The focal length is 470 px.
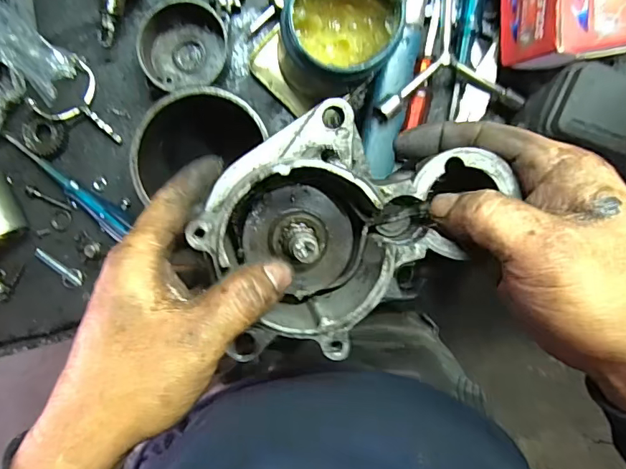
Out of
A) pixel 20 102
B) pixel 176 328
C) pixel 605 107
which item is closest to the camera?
pixel 176 328

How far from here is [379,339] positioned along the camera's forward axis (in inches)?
22.10

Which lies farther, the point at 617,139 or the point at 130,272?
the point at 617,139

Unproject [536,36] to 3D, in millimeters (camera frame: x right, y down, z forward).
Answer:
(164, -150, 382)

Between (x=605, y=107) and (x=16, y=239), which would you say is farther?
(x=16, y=239)

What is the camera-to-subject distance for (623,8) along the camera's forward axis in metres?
0.374

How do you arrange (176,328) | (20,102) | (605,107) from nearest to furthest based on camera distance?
(176,328) < (605,107) < (20,102)

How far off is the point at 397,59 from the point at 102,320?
0.333 meters

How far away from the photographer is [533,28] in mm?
384

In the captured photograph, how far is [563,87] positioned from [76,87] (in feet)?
1.378

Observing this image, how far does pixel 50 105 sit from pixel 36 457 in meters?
0.349

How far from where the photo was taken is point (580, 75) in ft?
1.200

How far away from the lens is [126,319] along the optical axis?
0.668 ft

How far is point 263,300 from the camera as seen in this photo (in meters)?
0.216

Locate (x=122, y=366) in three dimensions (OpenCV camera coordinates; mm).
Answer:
(-83, 57, 197)

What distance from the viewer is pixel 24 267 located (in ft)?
1.472

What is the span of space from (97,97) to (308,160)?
1.012 feet

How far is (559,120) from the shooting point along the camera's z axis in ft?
1.218

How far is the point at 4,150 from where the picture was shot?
432mm

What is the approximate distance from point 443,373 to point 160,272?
0.358m

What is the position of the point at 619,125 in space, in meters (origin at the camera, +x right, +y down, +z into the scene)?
(0.208, -0.078, 0.366)

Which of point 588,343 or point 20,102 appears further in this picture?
point 20,102

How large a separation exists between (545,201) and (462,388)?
0.987 feet
